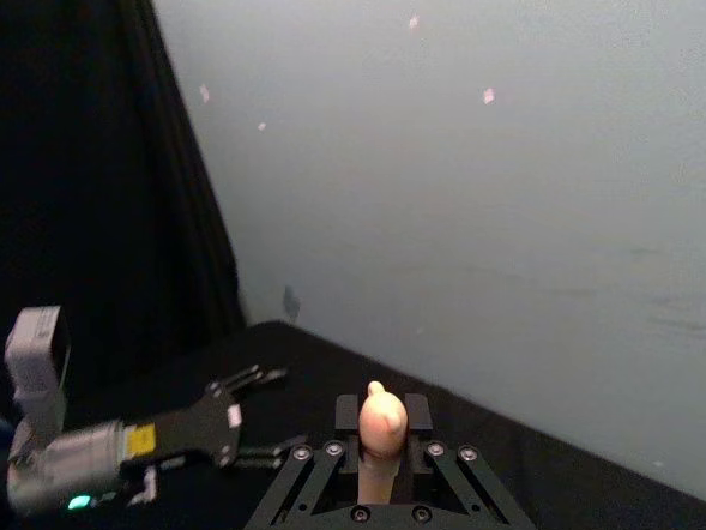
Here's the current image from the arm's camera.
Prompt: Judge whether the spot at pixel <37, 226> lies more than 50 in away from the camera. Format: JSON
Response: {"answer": false}

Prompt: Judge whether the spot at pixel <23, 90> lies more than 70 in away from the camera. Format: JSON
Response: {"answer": false}

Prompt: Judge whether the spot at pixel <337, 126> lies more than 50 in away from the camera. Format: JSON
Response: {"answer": false}

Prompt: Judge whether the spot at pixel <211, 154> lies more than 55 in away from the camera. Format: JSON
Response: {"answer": false}

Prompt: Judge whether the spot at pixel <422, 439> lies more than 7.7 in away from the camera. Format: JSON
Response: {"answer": false}

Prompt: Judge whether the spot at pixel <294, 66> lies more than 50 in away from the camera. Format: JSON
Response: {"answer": false}

